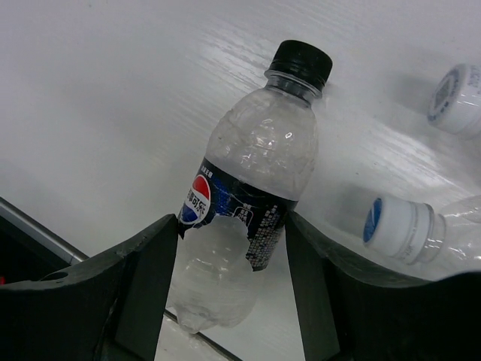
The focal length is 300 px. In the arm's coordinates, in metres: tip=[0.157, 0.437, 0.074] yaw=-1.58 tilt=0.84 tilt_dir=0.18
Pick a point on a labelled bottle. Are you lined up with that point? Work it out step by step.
Labelled bottle: at (256, 168)
Where the gripper would land if lowered straight down: (231, 221)
Offset right in the image ≈ 0.014 m
Offset up in the image ≈ 0.026 m
Image right, in the arm's axes = (cos(yaw), sin(yaw)) = (cos(-1.58), sin(-1.58)) = (-0.009, -1.000)
Image up, in the arm's axes = (-sin(yaw), cos(yaw)) = (1.000, -0.009)
Move = offset right * image right + offset up * image up = 0.014 * (-0.009, -1.000) + 0.026 * (1.000, -0.009) = (0.026, -0.014) m
Target = tip + move = (0.157, 0.437) + (0.026, -0.014) = (0.183, 0.423) m
Distance to move = sqrt(0.026^2 + (-0.014)^2) = 0.030 m
Lined up (within 0.02 m)? 0.030 >= 0.02, so no
